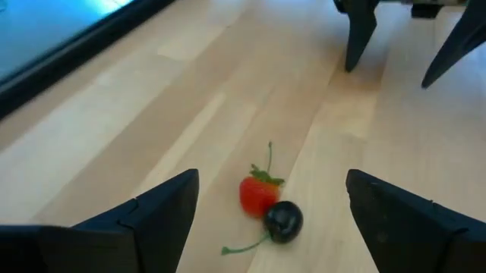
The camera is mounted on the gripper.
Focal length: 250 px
how much to nudge the hand left or right for the dark cherry at column 284, row 218
right: 1.3 cm
Which way and how far, horizontally and vertically, to line the fingers up with the small strawberry at column 259, row 186?
left: 0.1 cm, down: 3.1 cm
How does the arm need to move the fingertips, in the gripper frame, to reach the green stem at column 226, row 250?
left: 2.2 cm, down: 6.2 cm, forward: 2.3 cm
Is the small strawberry at column 259, row 186 still farther away than 2.1 cm along the line the tool tip is pointing?
yes
Tell me how much farther the gripper must advance to line up with the dark cherry at column 284, row 218.
approximately 2.4 cm
